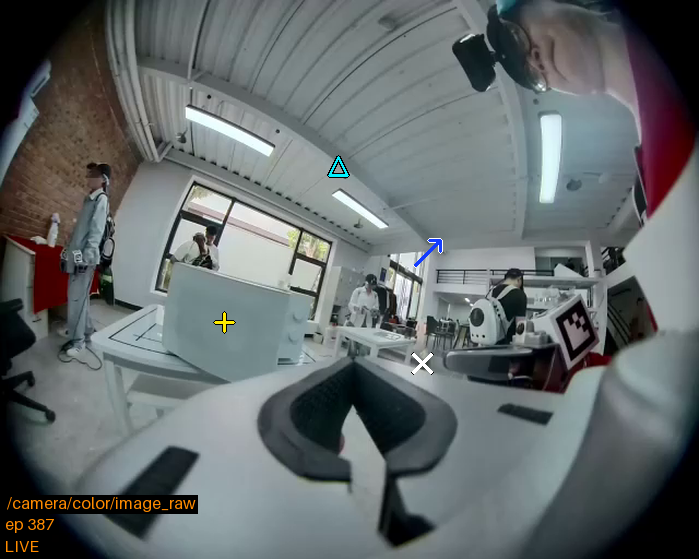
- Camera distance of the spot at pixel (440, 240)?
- ~3.40 m.
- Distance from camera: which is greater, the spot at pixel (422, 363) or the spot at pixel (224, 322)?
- The spot at pixel (422, 363).
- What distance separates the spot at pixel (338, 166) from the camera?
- ~1.85 m.
